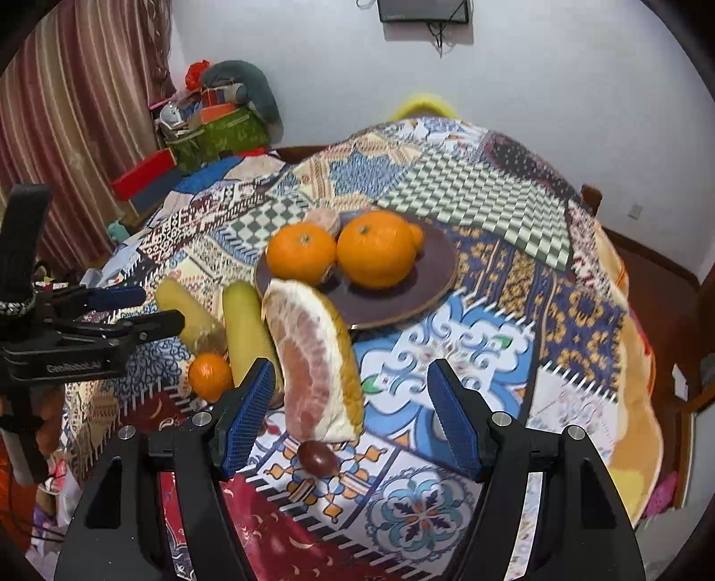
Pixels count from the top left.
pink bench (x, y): Not in view.
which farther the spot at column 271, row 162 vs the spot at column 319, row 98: The spot at column 319, row 98.
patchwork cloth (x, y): column 492, row 331
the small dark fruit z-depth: 5.4 inches.
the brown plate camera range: 8.7 inches.
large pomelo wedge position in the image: column 315, row 358
